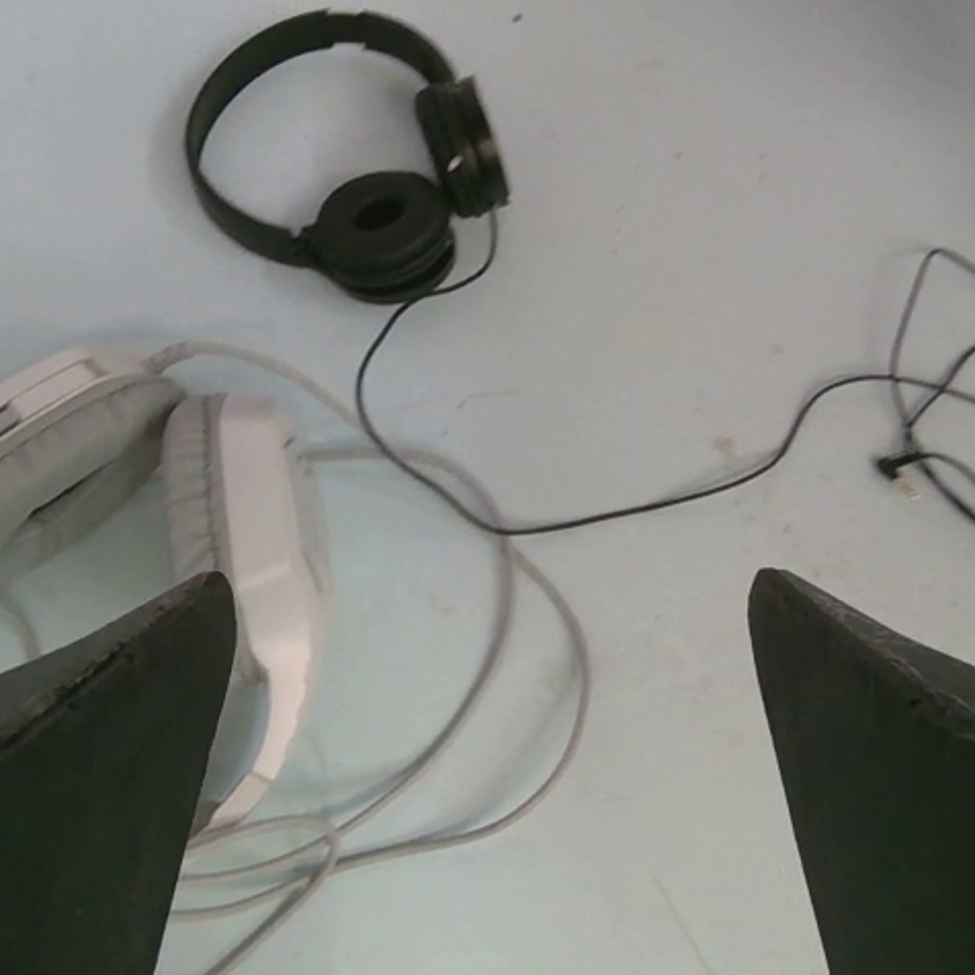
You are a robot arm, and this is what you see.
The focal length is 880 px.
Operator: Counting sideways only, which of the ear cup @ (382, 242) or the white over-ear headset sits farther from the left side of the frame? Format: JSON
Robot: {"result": "the ear cup"}
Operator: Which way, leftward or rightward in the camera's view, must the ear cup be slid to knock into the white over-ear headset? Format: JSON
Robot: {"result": "leftward"}
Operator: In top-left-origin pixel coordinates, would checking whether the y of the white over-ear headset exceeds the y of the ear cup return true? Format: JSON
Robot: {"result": "yes"}
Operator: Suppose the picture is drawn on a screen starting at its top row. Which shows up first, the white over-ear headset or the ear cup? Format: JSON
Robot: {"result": "the ear cup"}
